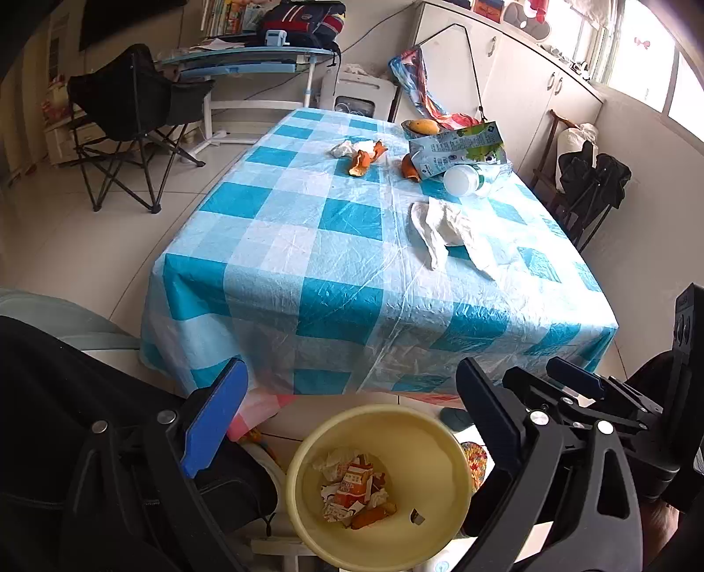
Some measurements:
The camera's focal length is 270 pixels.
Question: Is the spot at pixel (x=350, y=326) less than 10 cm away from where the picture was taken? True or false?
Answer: false

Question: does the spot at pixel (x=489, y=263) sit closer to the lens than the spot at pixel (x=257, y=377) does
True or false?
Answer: true

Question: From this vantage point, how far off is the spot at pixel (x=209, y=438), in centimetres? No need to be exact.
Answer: 7

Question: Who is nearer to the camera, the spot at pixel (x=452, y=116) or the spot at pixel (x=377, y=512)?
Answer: spot at pixel (x=377, y=512)

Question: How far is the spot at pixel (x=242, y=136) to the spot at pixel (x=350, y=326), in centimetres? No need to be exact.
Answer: 157

